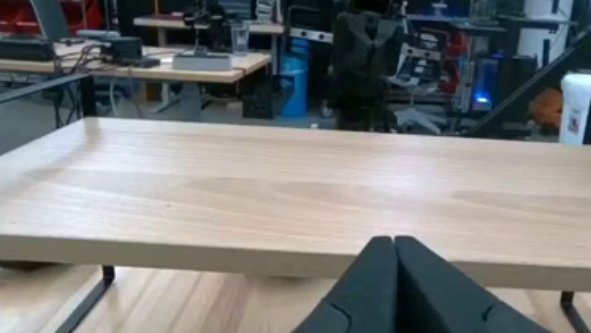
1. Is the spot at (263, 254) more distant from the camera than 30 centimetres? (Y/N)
N.
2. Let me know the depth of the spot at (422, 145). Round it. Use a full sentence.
The distance between the camera and the spot at (422, 145) comes out to 36 centimetres.
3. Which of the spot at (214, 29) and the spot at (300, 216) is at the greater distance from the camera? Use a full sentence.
Given the spot at (214, 29) and the spot at (300, 216), the farther one from the lens is the spot at (214, 29).
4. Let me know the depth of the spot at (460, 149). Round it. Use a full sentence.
The range from the camera to the spot at (460, 149) is 35 centimetres.
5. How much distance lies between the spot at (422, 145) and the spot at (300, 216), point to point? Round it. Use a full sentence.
Going straight from the spot at (422, 145) to the spot at (300, 216) covers 15 centimetres.
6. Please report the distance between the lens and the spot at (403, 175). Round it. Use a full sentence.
Seen from the camera, the spot at (403, 175) lies at a depth of 30 centimetres.
